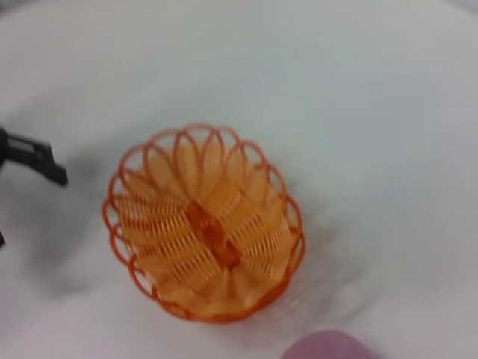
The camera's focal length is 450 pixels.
### To pick up the whole basket, how wide is it across?
135 mm or so.

### Let me know the depth of the whole basket.
About 354 mm.

